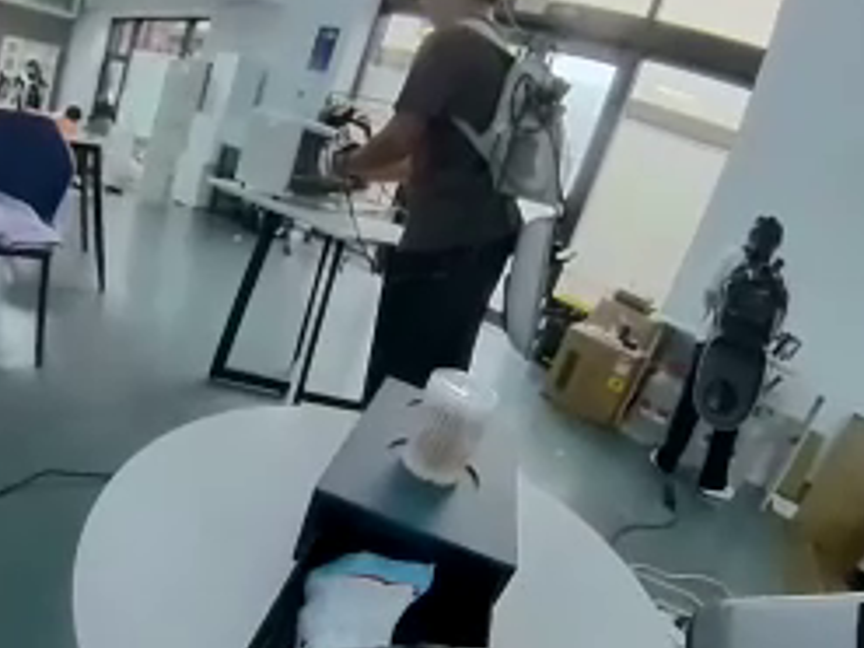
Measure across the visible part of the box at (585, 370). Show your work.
True size ≈ 50.8 cm
Edges: (557, 356), (632, 394)
Size in pixels = √((632 − 557)² + (394 − 356)²) = 84 px
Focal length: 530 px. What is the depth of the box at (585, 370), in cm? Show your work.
Depth = focal length × true size ÷ size in pixels = 530 × 50.8 ÷ 84 = 320.5 cm
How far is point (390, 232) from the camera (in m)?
1.655
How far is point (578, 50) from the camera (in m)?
3.848
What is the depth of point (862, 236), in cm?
283.6
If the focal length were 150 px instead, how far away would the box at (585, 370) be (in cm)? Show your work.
Depth = focal length × true size ÷ size in pixels = 150 × 50.8 ÷ 84 = 90.7 cm
